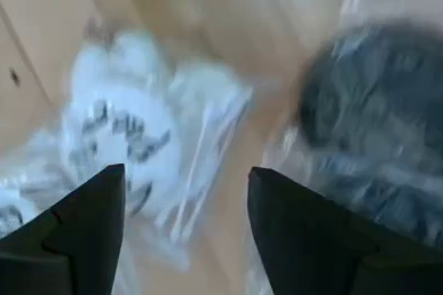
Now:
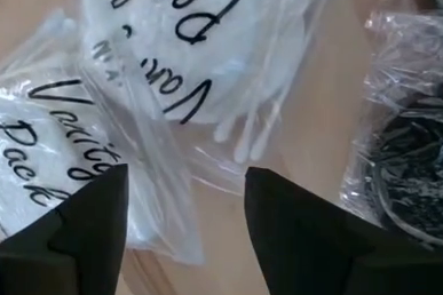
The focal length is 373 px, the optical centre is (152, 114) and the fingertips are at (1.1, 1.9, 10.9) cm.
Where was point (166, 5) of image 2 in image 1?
[121, 133]
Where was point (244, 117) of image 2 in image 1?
[177, 209]
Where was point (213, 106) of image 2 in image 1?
[154, 202]
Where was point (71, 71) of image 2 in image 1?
[51, 173]
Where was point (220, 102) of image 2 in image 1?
[159, 200]
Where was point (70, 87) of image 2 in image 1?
[49, 184]
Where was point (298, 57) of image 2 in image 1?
[214, 169]
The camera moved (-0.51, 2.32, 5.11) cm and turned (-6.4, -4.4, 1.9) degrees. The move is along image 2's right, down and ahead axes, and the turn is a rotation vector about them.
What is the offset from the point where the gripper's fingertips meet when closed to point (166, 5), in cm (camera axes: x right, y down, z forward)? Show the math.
Same point in image 1: (121, 133)
Lens distortion: small
Corrected for the turn = (121, 133) rotated by (6.4, 4.4, -1.9) degrees = (150, 92)
Disparity in y = 92 − 5 = 87 px
Pixels from centre = 92 − 114 = -22 px
Depth = (focal length × move down − pixels from centre × move ahead) / disparity = (373 × 2.32 − (-22) × 5.11) / 87 = (865.36 − (-112.42)) / 87 = 977.78 / 87 = 11.2 cm
Right of the camera = (x − centre x) × depth / focal length = (166 − 152) × 11.2 / 373 = 0.4 cm
Down from the camera = (y − centre y) × depth / focal length = (5 − 114) × 11.2 / 373 = -3.3 cm
From the fingertips = (right, down, depth) − fingertips = (0.4, -3.3, 11.2) − (1.1, 1.9, 10.9) = (-0.7, -5.2, 0.3) cm
If I closed now, would that point be between the fingertips? no
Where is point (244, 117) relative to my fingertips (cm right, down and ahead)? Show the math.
Same point in image 1: (177, 209)
Lens distortion: small
Corrected for the turn = (177, 209) rotated by (6.4, 4.4, -1.9) degrees = (208, 165)
Disparity in y = 165 − 117 = 48 px
Pixels from centre = 165 − 114 = 51 px
Depth = (focal length × move down − pixels from centre × move ahead) / disparity = (373 × 2.32 − 51 × 5.11) / 48 = (865.36 − 260.61) / 48 = 604.75 / 48 = 12.6 cm
Right of the camera = (x − centre x) × depth / focal length = (244 − 152) × 12.6 / 373 = 3.1 cm
Down from the camera = (y − centre y) × depth / focal length = (117 − 114) × 12.6 / 373 = 0.1 cm
From the fingertips = (right, down, depth) − fingertips = (3.1, 0.1, 12.6) − (1.1, 1.9, 10.9) = (2.0, -1.8, 1.7) cm
If I closed now, would that point be between the fingertips? no
